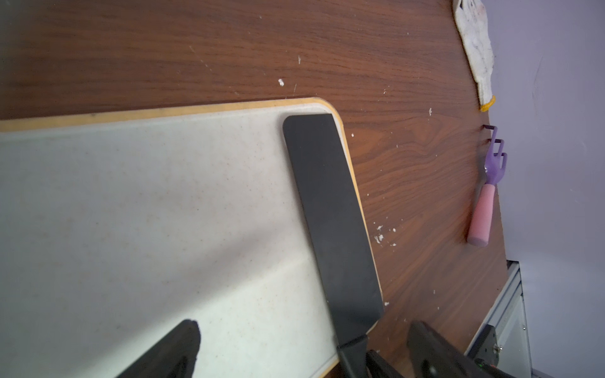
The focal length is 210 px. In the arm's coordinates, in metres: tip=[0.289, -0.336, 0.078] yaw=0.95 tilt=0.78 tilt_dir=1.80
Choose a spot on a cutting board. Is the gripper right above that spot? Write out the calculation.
Cutting board: at (154, 229)
Going straight down, the gripper lands at: (256, 286)
Gap right in the picture ≈ -0.058 m
Gap up in the picture ≈ 0.037 m
Picture right, in the arm's axes = (cos(yaw), sin(yaw)) = (cos(0.95), sin(0.95)) = (0.582, 0.813)
Picture up, in the arm's axes = (-sin(yaw), cos(yaw)) = (-0.813, 0.582)
Move = gap right × picture right + gap up × picture up = -0.058 × (0.582, 0.813) + 0.037 × (-0.813, 0.582) = (-0.064, -0.026) m
Goal = tip + move = (0.289, -0.336) + (-0.064, -0.026) = (0.225, -0.362) m
Length of the move = √((-0.064)² + (-0.026)²) = 0.069 m
Lined up (within 0.02 m)? 0.069 ≥ 0.02, so no
